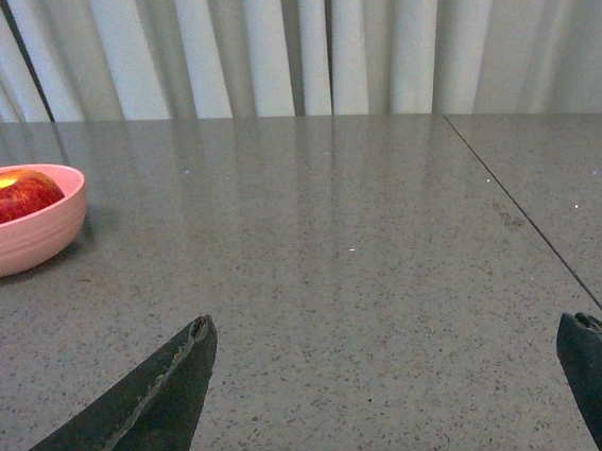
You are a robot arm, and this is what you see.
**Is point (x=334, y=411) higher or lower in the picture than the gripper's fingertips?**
lower

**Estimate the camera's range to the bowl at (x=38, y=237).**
around 300 mm

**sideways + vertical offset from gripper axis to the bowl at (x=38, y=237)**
224 mm to the left / 85 mm down

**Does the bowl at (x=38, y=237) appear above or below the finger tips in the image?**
above

